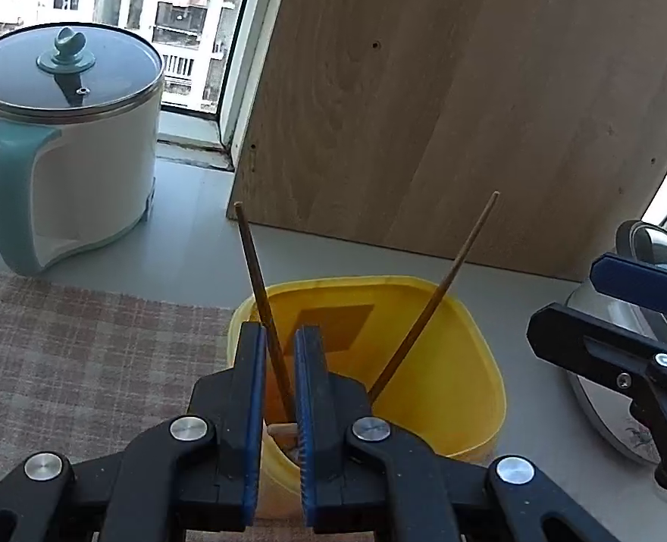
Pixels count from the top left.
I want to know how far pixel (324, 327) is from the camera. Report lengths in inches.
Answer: 11.4 inches
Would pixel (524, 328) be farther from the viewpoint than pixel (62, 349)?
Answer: yep
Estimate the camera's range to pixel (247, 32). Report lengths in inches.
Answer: 16.8 inches
